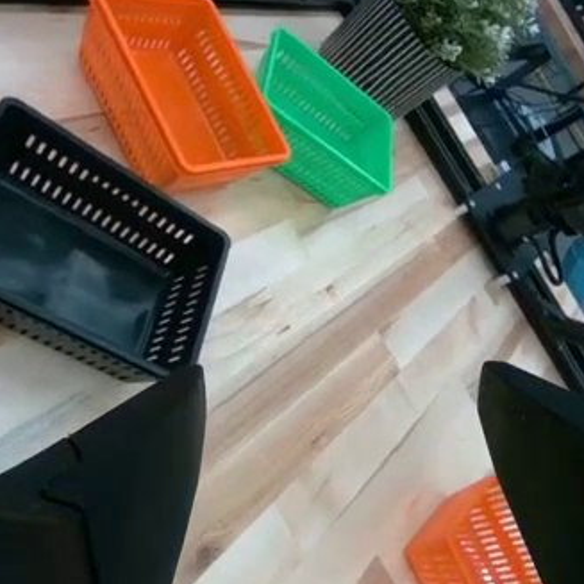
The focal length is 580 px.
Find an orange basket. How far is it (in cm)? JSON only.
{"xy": [166, 72], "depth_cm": 48.8}
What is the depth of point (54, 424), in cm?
32.6
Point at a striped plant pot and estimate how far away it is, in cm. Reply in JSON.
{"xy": [374, 49], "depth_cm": 63.7}
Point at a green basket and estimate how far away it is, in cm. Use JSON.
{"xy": [338, 125], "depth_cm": 61.4}
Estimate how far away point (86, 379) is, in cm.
34.9
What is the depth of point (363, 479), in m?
0.467
